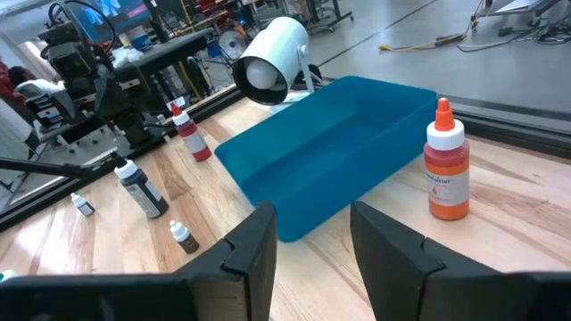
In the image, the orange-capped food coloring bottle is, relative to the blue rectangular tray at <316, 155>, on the right.
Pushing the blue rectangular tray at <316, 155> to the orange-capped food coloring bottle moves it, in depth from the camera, closer
